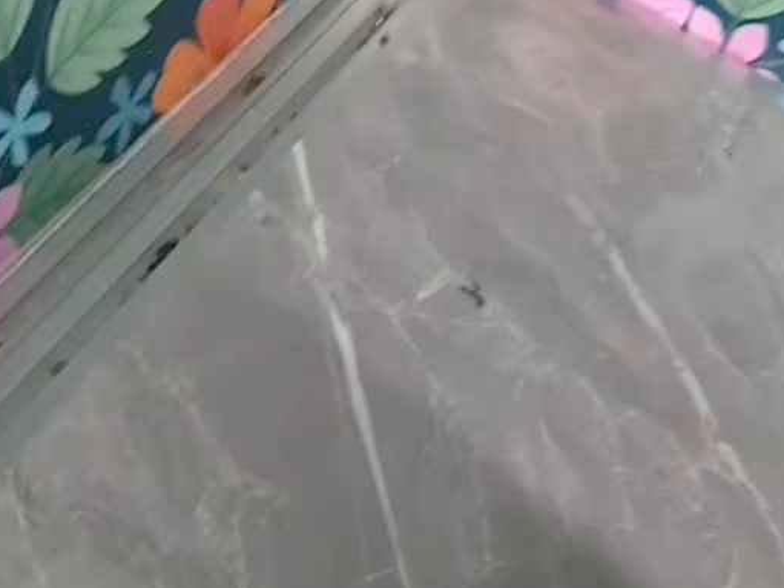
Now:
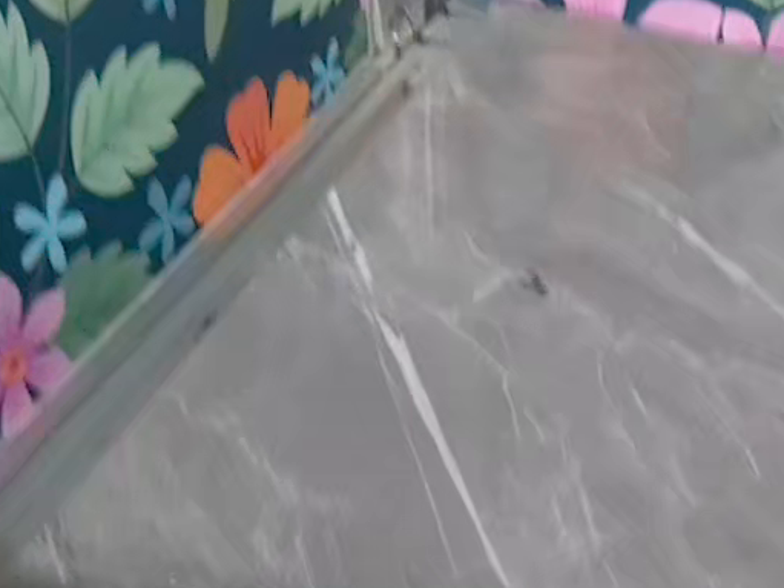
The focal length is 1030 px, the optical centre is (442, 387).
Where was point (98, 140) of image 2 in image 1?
[74, 43]
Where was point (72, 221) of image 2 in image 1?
[38, 121]
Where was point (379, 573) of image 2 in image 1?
[303, 565]
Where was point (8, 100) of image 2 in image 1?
out of view
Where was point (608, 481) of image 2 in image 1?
[507, 509]
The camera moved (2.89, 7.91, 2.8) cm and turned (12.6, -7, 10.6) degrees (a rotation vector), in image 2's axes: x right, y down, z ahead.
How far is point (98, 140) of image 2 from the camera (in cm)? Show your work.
Same point in image 1: (74, 43)
Lens distortion: small, but non-square pixels can throw off triangulation
Depth by eye ~ 39.6 cm
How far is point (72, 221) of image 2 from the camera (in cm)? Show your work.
Same point in image 1: (38, 121)
Lens distortion: small, but non-square pixels can throw off triangulation
Depth by eye ~ 39.4 cm
